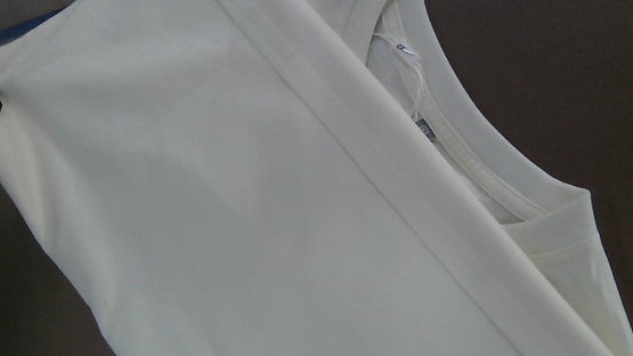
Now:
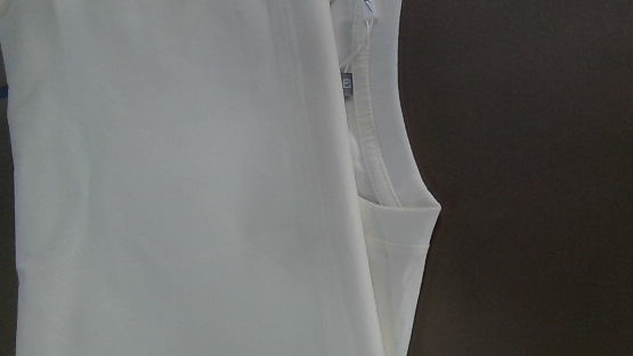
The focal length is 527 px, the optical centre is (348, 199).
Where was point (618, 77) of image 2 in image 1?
[609, 2]
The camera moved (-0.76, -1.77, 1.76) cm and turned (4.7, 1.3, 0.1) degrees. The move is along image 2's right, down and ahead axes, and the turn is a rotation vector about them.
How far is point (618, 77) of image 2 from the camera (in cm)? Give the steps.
Same point in image 1: (609, 2)
Lens distortion: small
With the camera's turn undone = (609, 2) rotated by (-4.7, -1.3, -0.1) degrees = (587, 51)
Parallax in x = 587 - 618 = -31 px
Pixels from centre = 587 - 348 = 239 px
Depth = (focal length * move right - pixels from centre * move ahead) / parallax = (527 * (-0.76) - 239 * 1.76) / (-31) = (-400.52 - 420.64) / (-31) = -821.16 / (-31) = 26.5 cm
